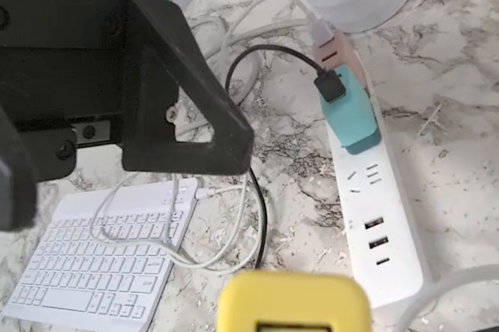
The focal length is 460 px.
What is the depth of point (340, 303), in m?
0.073
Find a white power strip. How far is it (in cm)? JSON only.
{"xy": [388, 262], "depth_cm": 27.5}
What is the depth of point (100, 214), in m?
0.519
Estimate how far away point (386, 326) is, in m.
0.280
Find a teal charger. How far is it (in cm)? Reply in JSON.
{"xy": [351, 119], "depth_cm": 31.0}
